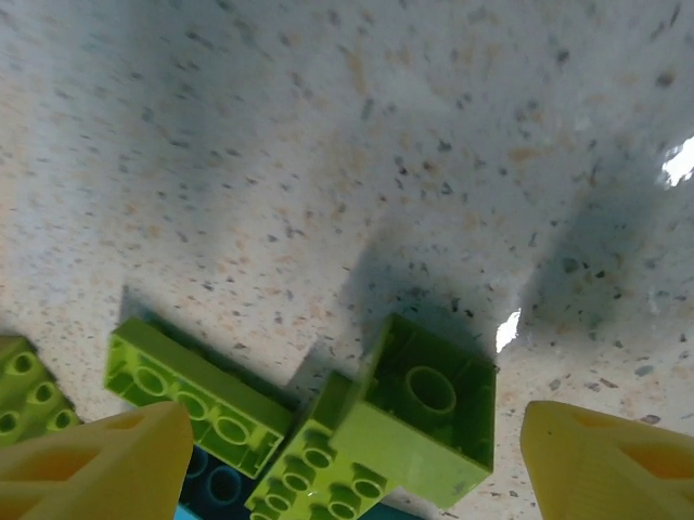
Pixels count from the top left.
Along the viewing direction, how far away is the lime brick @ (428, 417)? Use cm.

9.4cm

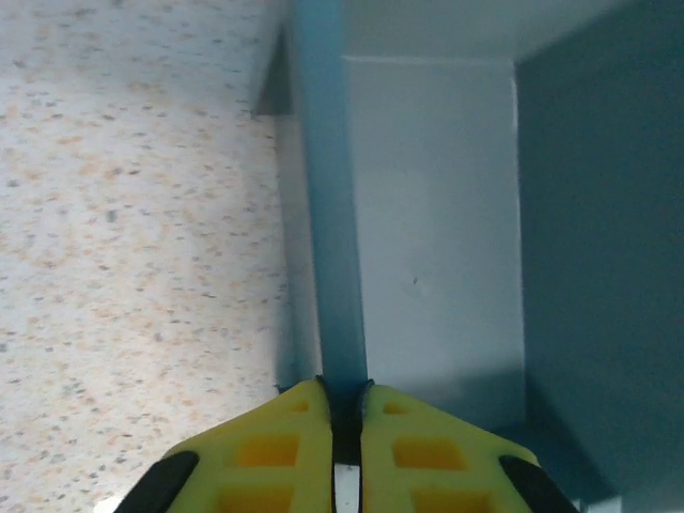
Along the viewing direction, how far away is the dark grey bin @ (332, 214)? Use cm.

8.0cm

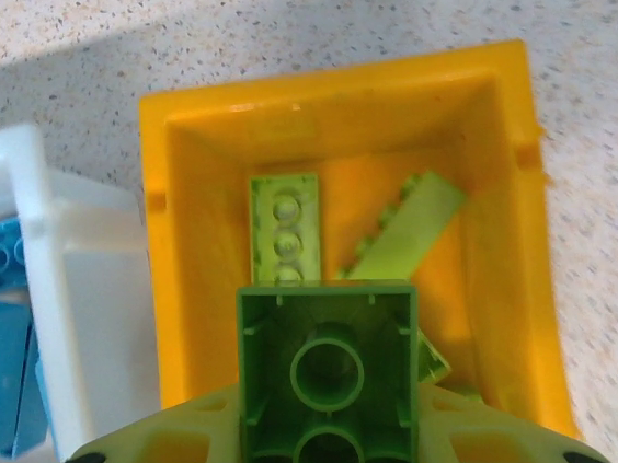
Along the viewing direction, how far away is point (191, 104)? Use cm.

13.5cm

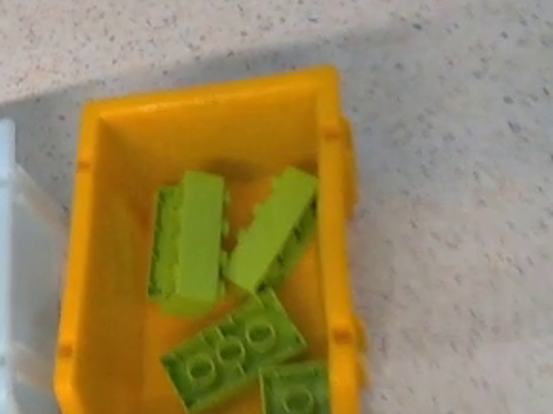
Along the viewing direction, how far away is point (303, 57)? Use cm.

44.1cm

